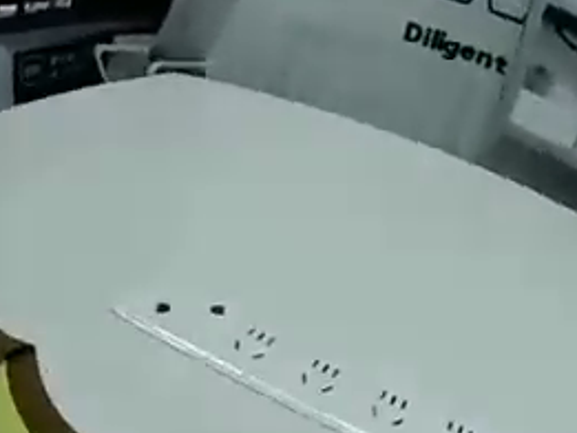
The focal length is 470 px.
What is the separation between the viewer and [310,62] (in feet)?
7.981

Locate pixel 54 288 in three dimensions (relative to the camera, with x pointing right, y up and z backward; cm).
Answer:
(-14.7, -4.0, -26.4)

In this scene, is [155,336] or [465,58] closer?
[155,336]

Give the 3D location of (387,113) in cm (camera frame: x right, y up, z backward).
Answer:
(52.3, 55.8, -240.7)

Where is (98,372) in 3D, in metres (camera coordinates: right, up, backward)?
(-0.097, -0.077, -0.213)

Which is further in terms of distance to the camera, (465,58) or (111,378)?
(465,58)

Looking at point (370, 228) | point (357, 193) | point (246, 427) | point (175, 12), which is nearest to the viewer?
point (246, 427)

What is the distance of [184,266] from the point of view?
310 millimetres

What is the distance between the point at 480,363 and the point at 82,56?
7.133 feet

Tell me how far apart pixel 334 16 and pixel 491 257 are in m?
2.165

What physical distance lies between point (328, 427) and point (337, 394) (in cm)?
2.4

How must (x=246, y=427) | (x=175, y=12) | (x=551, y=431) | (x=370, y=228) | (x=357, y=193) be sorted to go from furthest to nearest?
(x=175, y=12)
(x=357, y=193)
(x=370, y=228)
(x=551, y=431)
(x=246, y=427)

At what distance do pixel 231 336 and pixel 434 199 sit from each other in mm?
349

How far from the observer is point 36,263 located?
0.929ft

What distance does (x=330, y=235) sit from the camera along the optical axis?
391 mm

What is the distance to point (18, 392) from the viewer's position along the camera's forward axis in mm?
187

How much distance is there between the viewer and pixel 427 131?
2349 millimetres

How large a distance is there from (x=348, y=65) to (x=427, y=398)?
2340 millimetres

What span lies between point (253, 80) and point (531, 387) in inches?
97.27

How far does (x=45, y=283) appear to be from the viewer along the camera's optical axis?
266mm

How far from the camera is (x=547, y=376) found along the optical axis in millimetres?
279

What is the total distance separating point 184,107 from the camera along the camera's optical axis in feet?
2.221
